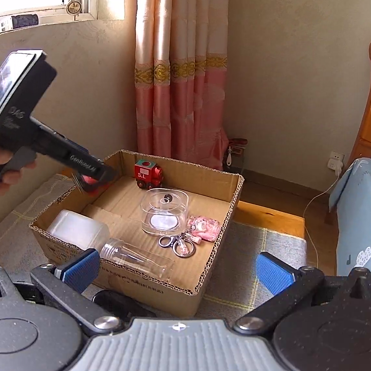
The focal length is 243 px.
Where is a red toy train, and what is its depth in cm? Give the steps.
Pixel: (148, 175)
Opposite edges: (134, 174), (163, 174)
Apparent size = 163 - 134 = 29 px
True size ≈ 5.6 cm
Depth = focal length * true size / apparent size = 243 * 5.6 / 29 = 46.9 cm
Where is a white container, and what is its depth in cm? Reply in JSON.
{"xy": [76, 228], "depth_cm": 32.6}
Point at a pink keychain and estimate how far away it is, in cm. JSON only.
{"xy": [202, 228], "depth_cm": 35.8}
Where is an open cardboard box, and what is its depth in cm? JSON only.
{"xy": [210, 266], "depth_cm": 26.3}
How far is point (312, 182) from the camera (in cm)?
130.0
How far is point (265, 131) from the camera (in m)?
1.252
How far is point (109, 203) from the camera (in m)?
0.433
